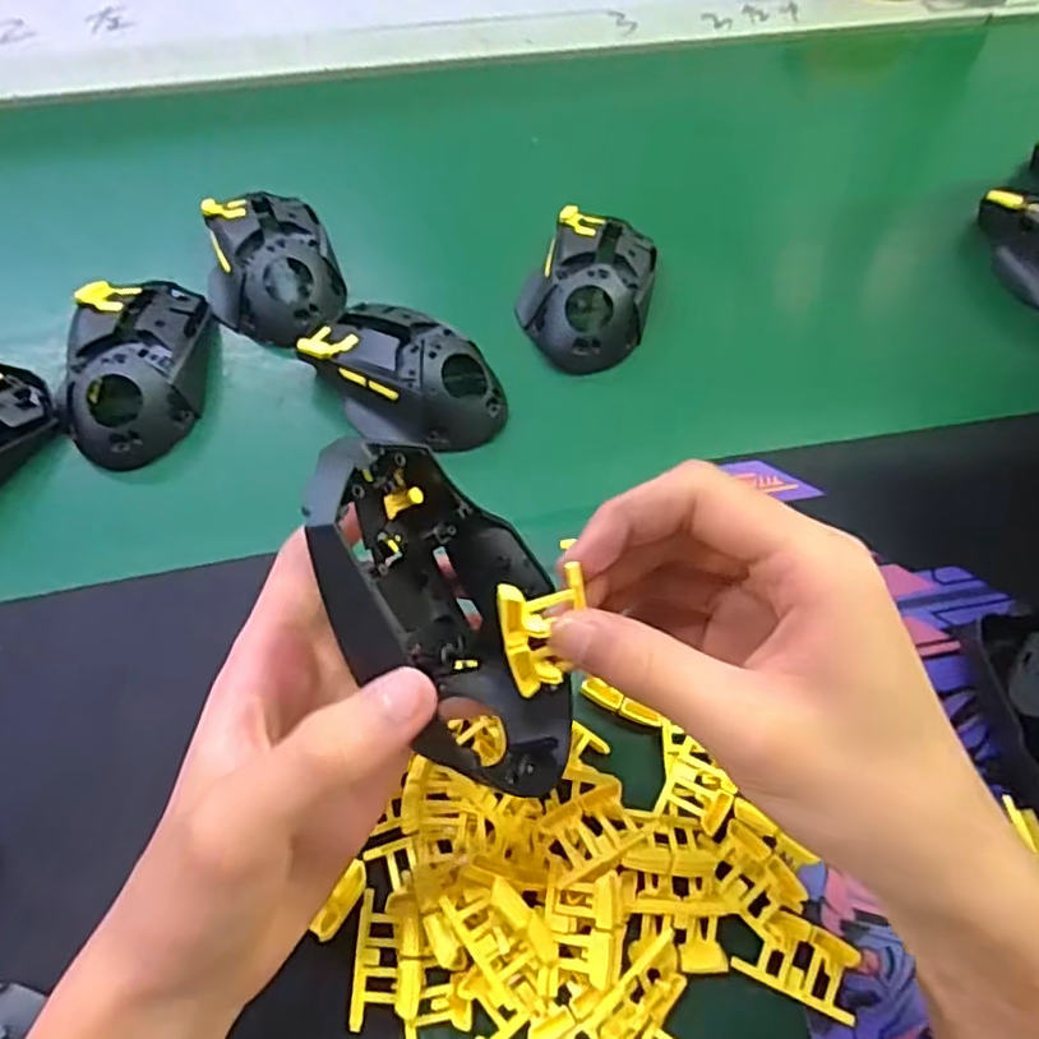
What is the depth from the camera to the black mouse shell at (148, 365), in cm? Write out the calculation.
Opposite edges: (138, 283), (138, 469)
Physical size parallel to the image plane ≈ 9.7 cm
Size in the image = 469 - 283 = 186 px
Focal length ≈ 750 px
Depth = focal length · physical size / size in the image = 750 · 9.7 / 186 = 39.1 cm
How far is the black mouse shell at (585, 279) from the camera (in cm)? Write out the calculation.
Opposite edges: (626, 221), (555, 369)
Physical size parallel to the image plane ≈ 9.4 cm
Size in the image = √((626 - 555)² + (369 - 221)²) = 164 px
Depth = focal length · physical size / size in the image = 750 · 9.4 / 164 = 43.0 cm
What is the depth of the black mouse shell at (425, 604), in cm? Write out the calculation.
Opposite edges: (320, 453), (562, 775)
Physical size parallel to the image plane ≈ 12.4 cm
Size in the image = √((562 - 320)² + (775 - 453)²) = 403 px
Depth = focal length · physical size / size in the image = 750 · 12.4 / 403 = 23.1 cm
